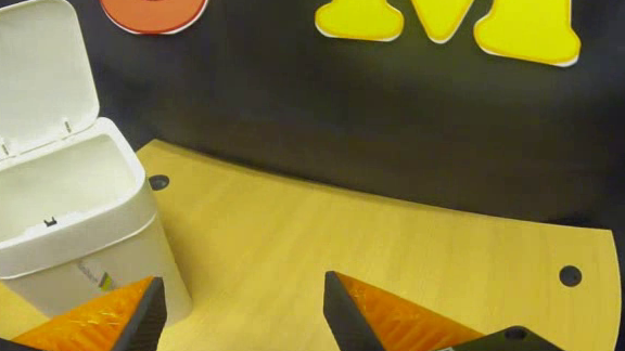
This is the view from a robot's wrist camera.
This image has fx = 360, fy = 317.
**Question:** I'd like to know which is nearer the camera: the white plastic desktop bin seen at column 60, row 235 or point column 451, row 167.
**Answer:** Looks like the white plastic desktop bin seen at column 60, row 235.

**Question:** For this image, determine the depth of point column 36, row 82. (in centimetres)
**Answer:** 29.7 cm or so.

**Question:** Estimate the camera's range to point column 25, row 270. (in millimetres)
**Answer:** It's 212 mm away.

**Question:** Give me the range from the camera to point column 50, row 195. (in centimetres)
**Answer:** That's 38.1 cm.

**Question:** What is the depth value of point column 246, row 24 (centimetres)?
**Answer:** Depth: 47.7 cm.

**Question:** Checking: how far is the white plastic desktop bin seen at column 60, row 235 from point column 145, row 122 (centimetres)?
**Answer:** Just about 57.3 cm.

